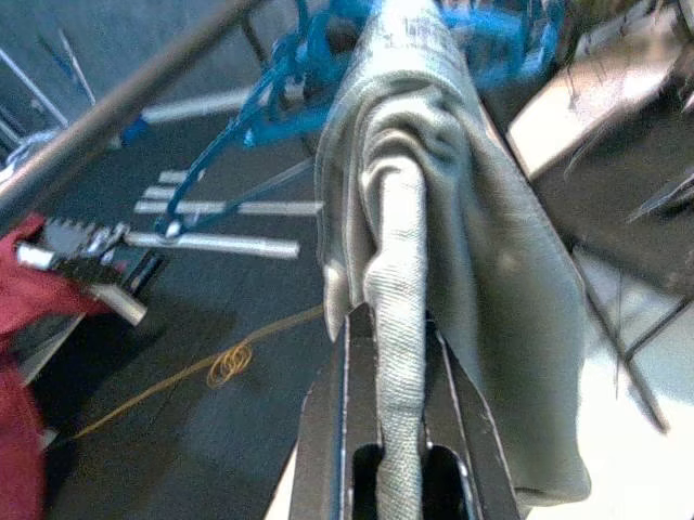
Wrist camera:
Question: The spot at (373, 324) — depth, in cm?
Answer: Maybe 8.0 cm.

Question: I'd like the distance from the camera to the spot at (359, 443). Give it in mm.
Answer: I'd estimate 65 mm.

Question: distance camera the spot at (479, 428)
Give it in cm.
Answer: 6.9 cm.

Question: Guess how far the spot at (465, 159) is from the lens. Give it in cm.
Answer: 10.0 cm.

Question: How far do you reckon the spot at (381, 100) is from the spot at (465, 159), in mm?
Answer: They're about 24 mm apart.

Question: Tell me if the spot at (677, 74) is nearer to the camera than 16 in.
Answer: nope

